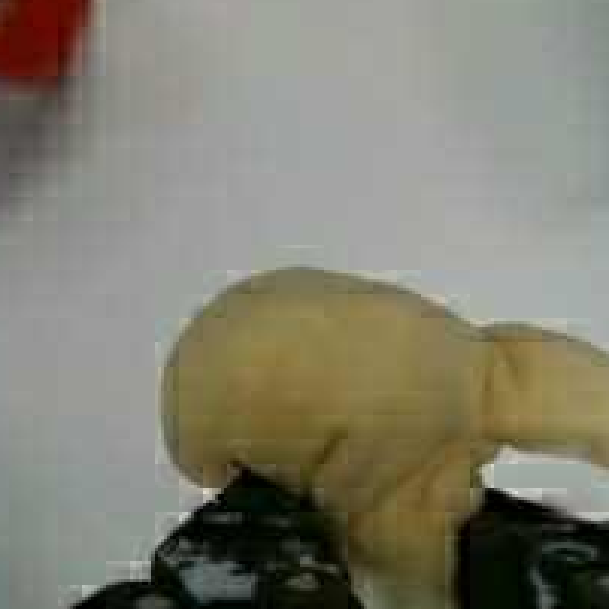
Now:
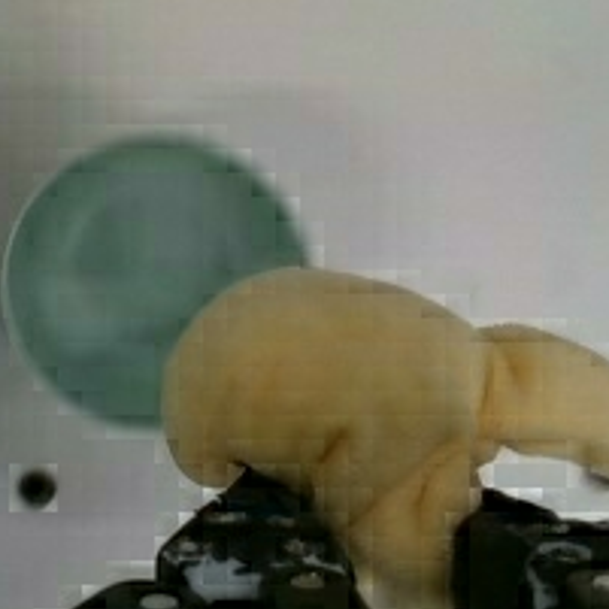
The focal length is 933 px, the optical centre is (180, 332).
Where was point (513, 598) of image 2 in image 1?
on the gripper
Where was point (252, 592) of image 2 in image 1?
on the gripper
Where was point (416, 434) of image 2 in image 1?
moved
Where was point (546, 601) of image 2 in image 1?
on the gripper
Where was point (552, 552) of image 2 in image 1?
on the gripper
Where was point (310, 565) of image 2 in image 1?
on the gripper
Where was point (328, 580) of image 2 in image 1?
on the gripper
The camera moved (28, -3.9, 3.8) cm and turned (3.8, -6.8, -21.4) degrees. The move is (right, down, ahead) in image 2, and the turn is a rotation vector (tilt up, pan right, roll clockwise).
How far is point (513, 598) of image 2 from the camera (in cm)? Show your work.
Same point in image 1: it moves with the camera, so can't triangulate
Depth by eye: about 13.5 cm
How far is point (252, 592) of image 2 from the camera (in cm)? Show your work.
Same point in image 1: it moves with the camera, so can't triangulate
Depth by eye: about 11.2 cm
